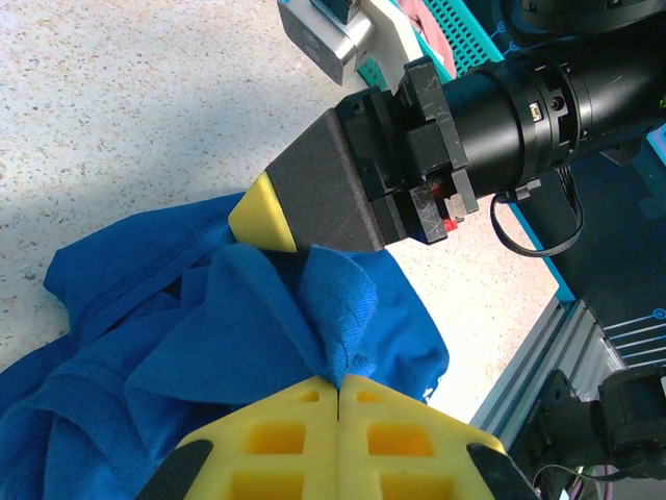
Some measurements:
1. Depth check: which is nearer the camera, point (497,452) or point (464,358)? Use a full sentence.
The nearer to the camera, of point (497,452) and point (464,358), is point (497,452).
2. Where along the depth axis is point (532,26), counting from the camera in m? Use a full sentence.
The distance from the camera to point (532,26) comes out to 0.163 m.
3. For point (504,311) and point (403,248), how much farther from the camera is the first in m? Use a full sentence.
The depth gap between point (403,248) and the farther point (504,311) is 0.070 m.
4. Which one is closer to the lens, point (485,297) or point (77,261), in this image? Use a full sentence.
Of point (485,297) and point (77,261), the shallower in depth is point (77,261).
5. What is the Euclidean distance between point (497,452) and point (485,297) in m? Tell me briefly.
The distance separating point (497,452) and point (485,297) is roughly 0.485 m.
